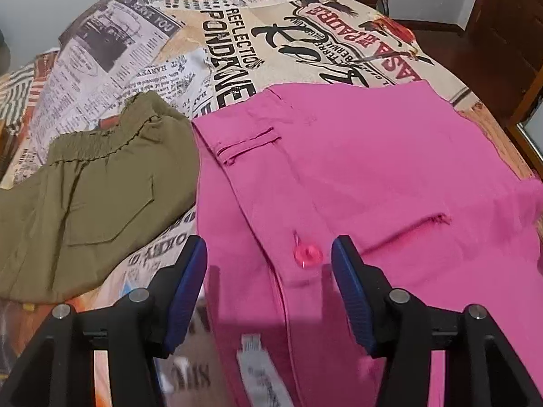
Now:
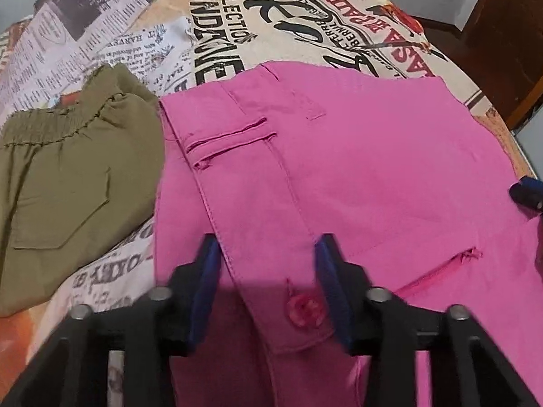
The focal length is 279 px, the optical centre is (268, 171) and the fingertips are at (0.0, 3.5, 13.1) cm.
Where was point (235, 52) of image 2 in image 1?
[247, 77]
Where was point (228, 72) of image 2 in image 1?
[243, 95]
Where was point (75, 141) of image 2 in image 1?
[119, 156]
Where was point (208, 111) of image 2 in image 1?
[231, 126]
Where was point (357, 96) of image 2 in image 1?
[349, 104]
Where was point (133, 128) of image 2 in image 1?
[169, 143]
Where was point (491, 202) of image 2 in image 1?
[469, 179]
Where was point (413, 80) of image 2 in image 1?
[401, 86]
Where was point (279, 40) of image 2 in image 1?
[283, 63]
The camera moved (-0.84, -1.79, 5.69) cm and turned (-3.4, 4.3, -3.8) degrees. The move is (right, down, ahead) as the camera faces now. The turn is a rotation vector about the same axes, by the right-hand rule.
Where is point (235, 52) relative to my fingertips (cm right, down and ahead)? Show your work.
In image 1: (247, 77)
Lens distortion: small
With the camera's turn undone = (247, 77) rotated by (3.4, -4.3, 3.8) degrees = (232, 55)
Shift in x = 232 − 235 = -3 px, too small to triangulate
Depth ≈ 23.5 cm
Right of the camera ≈ -3.0 cm
Down from the camera ≈ -10.8 cm
Offset = (right, down, depth) − fingertips = (-3.0, -10.8, 23.5) − (0.0, 3.5, 13.1) = (-3.0, -14.3, 10.4) cm
Between the fingers? no
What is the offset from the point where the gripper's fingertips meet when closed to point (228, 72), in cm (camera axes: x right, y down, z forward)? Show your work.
In image 1: (243, 95)
Lens distortion: small
With the camera's turn undone = (243, 95) rotated by (3.4, -4.3, 3.8) degrees = (227, 74)
Shift in y = 74 − 72 = 2 px, too small to triangulate
Depth ≈ 21.3 cm
Right of the camera ≈ -3.3 cm
Down from the camera ≈ -8.0 cm
Offset = (right, down, depth) − fingertips = (-3.3, -8.0, 21.3) − (0.0, 3.5, 13.1) = (-3.3, -11.5, 8.2) cm
Between the fingers? no
